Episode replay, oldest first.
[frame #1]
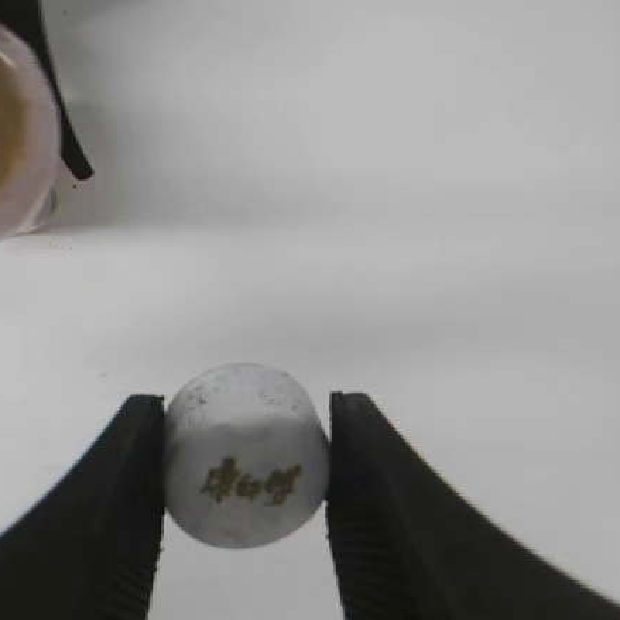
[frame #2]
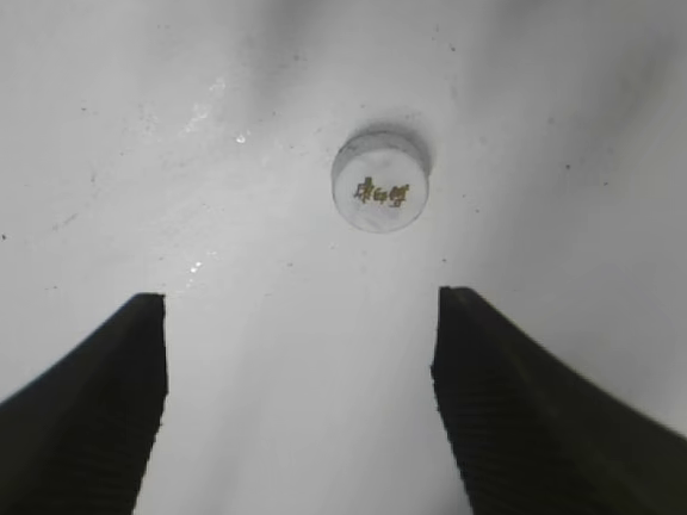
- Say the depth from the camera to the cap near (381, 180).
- Approximately 169 mm
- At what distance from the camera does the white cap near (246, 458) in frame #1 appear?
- Approximately 107 mm
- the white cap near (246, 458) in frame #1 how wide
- Approximately 26 mm
